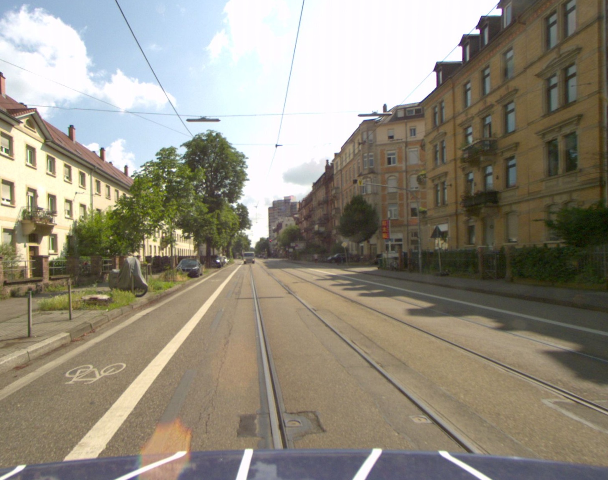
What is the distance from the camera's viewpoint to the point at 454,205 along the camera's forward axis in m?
34.0

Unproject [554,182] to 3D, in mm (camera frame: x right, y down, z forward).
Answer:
(13531, -3107, 23680)

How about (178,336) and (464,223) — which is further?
(464,223)

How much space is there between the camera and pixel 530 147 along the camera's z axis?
25.7m

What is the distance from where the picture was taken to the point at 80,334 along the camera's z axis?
7490 mm

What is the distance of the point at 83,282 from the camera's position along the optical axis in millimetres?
18142

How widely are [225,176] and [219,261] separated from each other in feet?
38.9

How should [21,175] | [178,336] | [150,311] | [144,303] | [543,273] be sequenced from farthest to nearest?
[21,175] > [543,273] > [144,303] > [150,311] > [178,336]

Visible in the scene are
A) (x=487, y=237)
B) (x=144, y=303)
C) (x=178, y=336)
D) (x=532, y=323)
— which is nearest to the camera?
(x=178, y=336)

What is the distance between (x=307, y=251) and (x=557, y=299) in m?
63.6

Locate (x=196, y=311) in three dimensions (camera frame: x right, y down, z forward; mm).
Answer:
(-3442, 2217, 11391)

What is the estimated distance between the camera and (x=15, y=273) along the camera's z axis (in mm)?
13583

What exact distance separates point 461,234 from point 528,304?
856 inches

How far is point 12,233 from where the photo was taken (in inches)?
845

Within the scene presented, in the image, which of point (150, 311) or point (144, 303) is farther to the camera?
point (144, 303)

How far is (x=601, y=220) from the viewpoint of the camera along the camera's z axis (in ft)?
54.5

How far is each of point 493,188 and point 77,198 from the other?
106ft

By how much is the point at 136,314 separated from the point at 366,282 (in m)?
12.7

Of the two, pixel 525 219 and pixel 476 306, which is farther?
pixel 525 219

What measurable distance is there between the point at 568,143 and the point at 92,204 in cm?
3439

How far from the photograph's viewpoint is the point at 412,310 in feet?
36.1

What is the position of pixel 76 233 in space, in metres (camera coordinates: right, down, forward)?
(-19.58, -0.60, 29.86)

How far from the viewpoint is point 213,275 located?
30.9 metres
